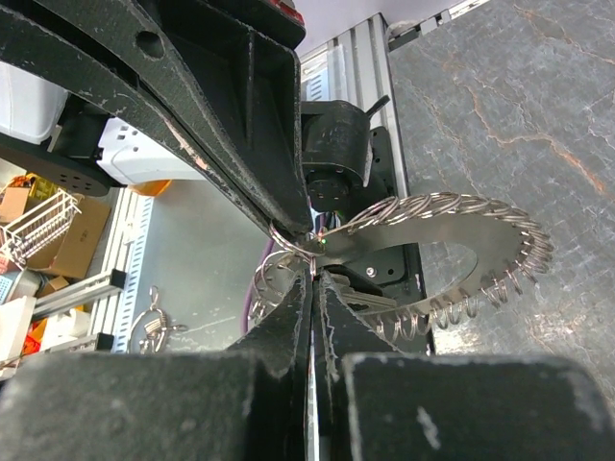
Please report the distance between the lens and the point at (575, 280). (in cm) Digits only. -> 32.8
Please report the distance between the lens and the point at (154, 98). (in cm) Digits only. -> 14.4
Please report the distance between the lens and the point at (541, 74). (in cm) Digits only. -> 41.5
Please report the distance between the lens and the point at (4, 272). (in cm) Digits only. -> 234.8
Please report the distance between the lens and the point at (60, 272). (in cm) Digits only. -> 237.3
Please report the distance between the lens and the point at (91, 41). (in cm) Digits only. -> 13.7
